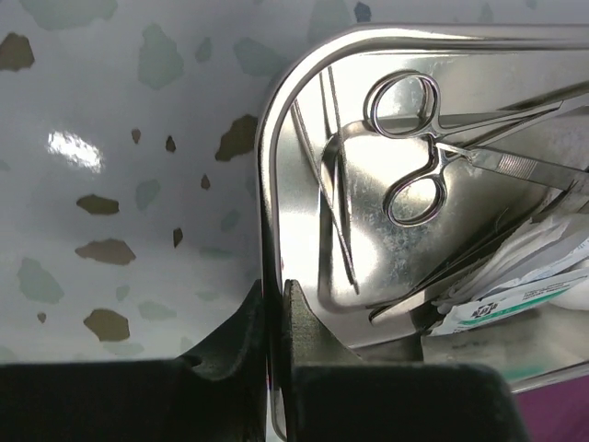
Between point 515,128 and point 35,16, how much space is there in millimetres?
179

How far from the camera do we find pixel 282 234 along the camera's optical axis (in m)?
0.15

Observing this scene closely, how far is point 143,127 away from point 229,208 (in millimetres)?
45

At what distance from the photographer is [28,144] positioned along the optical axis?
0.382 feet

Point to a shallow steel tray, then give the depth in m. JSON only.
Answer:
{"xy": [265, 184], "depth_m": 0.121}

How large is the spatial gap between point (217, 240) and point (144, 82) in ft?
0.22

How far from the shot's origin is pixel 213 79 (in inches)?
4.93

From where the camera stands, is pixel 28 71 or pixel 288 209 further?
pixel 288 209

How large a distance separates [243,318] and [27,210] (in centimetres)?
9.0

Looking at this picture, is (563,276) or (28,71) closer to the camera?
(28,71)

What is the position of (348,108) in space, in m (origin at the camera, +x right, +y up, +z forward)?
(0.018, 0.043, 0.134)

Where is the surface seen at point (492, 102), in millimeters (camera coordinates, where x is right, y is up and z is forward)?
(80, 50, 148)

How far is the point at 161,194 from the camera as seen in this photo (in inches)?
5.45

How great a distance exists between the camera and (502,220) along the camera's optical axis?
17.5cm

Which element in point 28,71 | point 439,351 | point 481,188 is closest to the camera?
point 28,71

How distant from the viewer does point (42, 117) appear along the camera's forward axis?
0.374ft

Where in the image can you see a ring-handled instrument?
(434, 152)

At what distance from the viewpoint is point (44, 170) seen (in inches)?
4.79

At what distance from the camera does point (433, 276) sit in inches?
7.09
